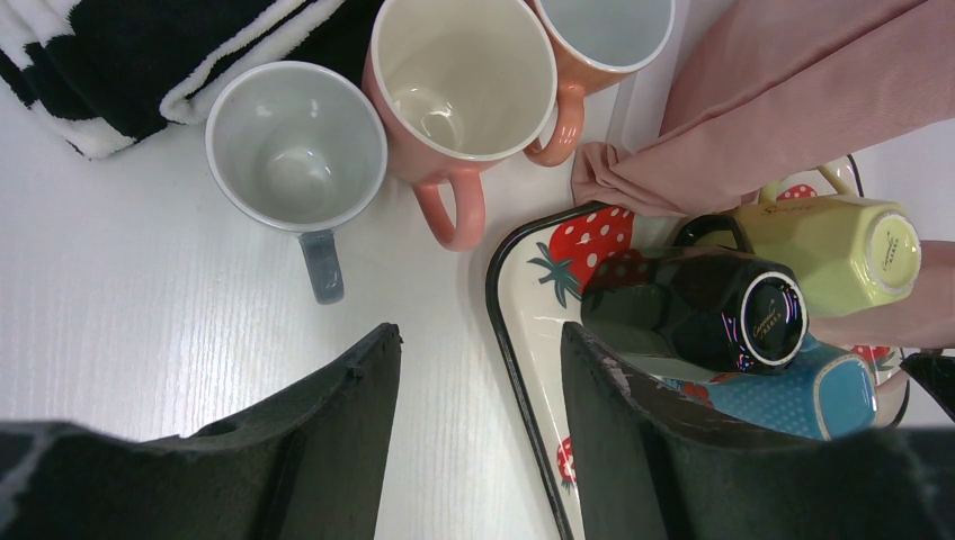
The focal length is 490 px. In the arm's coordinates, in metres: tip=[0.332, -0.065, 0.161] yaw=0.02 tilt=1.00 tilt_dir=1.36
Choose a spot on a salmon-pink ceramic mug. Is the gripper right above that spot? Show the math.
Salmon-pink ceramic mug: pixel (458, 84)
Going straight down, the gripper lands at: (398, 321)
Error right in the picture ~ 0.028 m
Error up in the picture ~ 0.134 m
Picture right, in the arm's axes = (cos(yaw), sin(yaw)) = (cos(0.02), sin(0.02)) = (1.000, 0.020)
Picture up, in the arm's axes = (-sin(yaw), cos(yaw)) = (-0.020, 1.000)
Move = error right * picture right + error up * picture up = 0.028 * (1.000, 0.020) + 0.134 * (-0.020, 1.000) = (0.025, 0.135) m
New position = tip + move = (0.332, -0.065) + (0.025, 0.135) = (0.357, 0.070) m
Length of the move = sqrt(0.025**2 + 0.135**2) = 0.137 m
Lined up (within 0.02 m)? 0.137 >= 0.02, so no
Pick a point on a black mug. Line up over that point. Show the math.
Black mug: pixel (694, 308)
Going straight down, the gripper lands at: (398, 321)
Error right in the picture ~ 0.133 m
Error up in the picture ~ 0.006 m
Picture right, in the arm's axes = (cos(yaw), sin(yaw)) = (cos(0.02), sin(0.02)) = (1.000, 0.020)
Picture up, in the arm's axes = (-sin(yaw), cos(yaw)) = (-0.020, 1.000)
Move = error right * picture right + error up * picture up = 0.133 * (1.000, 0.020) + 0.006 * (-0.020, 1.000) = (0.133, 0.009) m
New position = tip + move = (0.332, -0.065) + (0.133, 0.009) = (0.465, -0.056) m
Length of the move = sqrt(0.133**2 + 0.009**2) = 0.133 m
Lined up before the move (within 0.02 m)? 0.133 >= 0.02, so no
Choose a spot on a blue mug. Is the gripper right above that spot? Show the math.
Blue mug: pixel (810, 402)
Going straight down, the gripper lands at: (398, 321)
Error right in the picture ~ 0.206 m
Error up in the picture ~ -0.045 m
Picture right, in the arm's axes = (cos(yaw), sin(yaw)) = (cos(0.02), sin(0.02)) = (1.000, 0.020)
Picture up, in the arm's axes = (-sin(yaw), cos(yaw)) = (-0.020, 1.000)
Move = error right * picture right + error up * picture up = 0.206 * (1.000, 0.020) + (-0.045) * (-0.020, 1.000) = (0.207, -0.041) m
New position = tip + move = (0.332, -0.065) + (0.207, -0.041) = (0.539, -0.106) m
Length of the move = sqrt(0.207**2 + (-0.041)**2) = 0.211 m
Lined up (within 0.02 m)? 0.211 >= 0.02, so no
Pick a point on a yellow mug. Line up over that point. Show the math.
Yellow mug: pixel (844, 236)
Going straight down, the gripper lands at: (398, 321)
Error right in the picture ~ 0.231 m
Error up in the picture ~ 0.045 m
Picture right, in the arm's axes = (cos(yaw), sin(yaw)) = (cos(0.02), sin(0.02)) = (1.000, 0.020)
Picture up, in the arm's axes = (-sin(yaw), cos(yaw)) = (-0.020, 1.000)
Move = error right * picture right + error up * picture up = 0.231 * (1.000, 0.020) + 0.045 * (-0.020, 1.000) = (0.230, 0.050) m
New position = tip + move = (0.332, -0.065) + (0.230, 0.050) = (0.562, -0.015) m
Length of the move = sqrt(0.230**2 + 0.050**2) = 0.235 m
Lined up before the move (within 0.02 m)? 0.235 >= 0.02, so no
